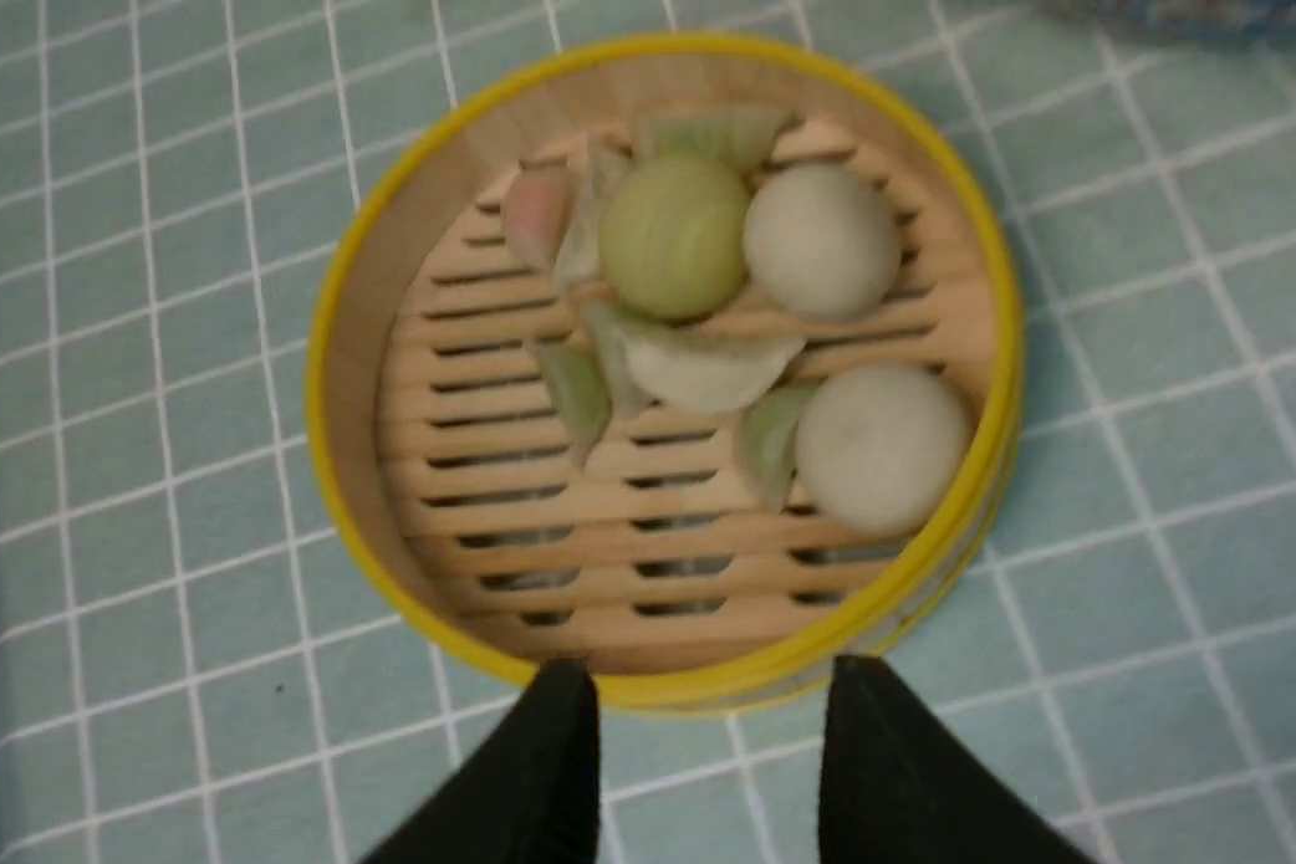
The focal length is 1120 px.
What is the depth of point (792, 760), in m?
0.346
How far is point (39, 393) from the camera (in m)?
0.452
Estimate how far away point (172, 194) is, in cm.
46.8
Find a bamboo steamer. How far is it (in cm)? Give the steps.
Pixel: (615, 563)
Edge pixels: (307, 372), (1021, 372)
Span in the image = 1021 - 307 = 714 px
True span ≈ 21.9 cm
Depth = focal length × true span / span in the image = 1120 × 21.9 / 714 = 34.4 cm
